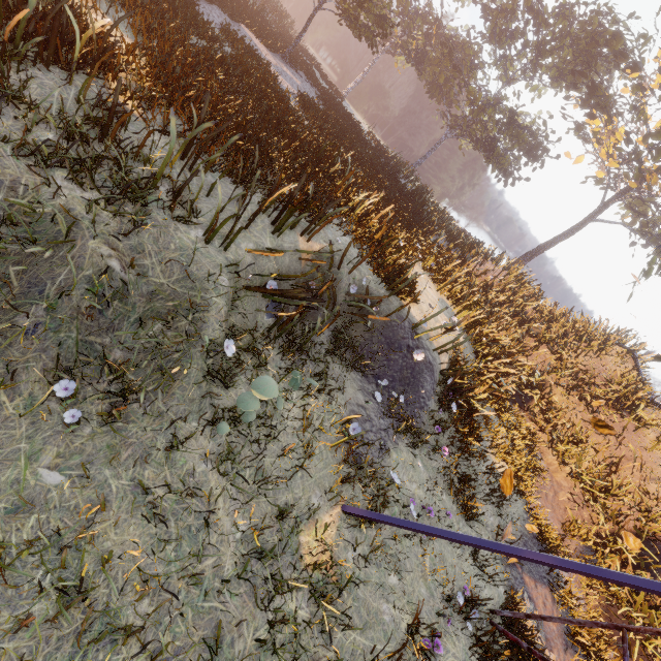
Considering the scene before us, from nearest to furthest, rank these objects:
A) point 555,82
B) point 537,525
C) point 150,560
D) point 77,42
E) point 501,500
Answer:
point 150,560, point 77,42, point 501,500, point 537,525, point 555,82

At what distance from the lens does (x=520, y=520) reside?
8289 millimetres

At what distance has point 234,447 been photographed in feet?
13.7

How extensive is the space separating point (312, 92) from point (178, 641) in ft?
78.1

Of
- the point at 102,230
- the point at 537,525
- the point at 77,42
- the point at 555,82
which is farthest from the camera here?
the point at 555,82

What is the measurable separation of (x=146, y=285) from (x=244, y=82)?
9.86 meters

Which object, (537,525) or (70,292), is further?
(537,525)

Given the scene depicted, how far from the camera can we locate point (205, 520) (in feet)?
12.0

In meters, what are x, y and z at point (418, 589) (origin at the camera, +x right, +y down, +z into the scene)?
(1.40, 4.10, 5.24)

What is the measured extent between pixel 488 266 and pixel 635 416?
33.0 ft

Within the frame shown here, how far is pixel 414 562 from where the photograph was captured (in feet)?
18.1

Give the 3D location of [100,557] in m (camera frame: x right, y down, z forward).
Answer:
(-2.06, 2.03, 2.96)

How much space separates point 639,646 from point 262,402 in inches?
497

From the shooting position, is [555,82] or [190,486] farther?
[555,82]

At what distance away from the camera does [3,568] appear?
2520mm

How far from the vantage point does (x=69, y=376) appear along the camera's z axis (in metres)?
3.54

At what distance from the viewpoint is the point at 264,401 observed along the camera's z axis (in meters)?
5.16

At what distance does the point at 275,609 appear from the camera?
354 centimetres

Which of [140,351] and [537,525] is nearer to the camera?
[140,351]

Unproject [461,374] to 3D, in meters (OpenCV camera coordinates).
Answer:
(3.51, 1.18, 8.87)

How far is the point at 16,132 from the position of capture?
3.62 m

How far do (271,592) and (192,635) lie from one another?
874mm

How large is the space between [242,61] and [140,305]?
11361 mm
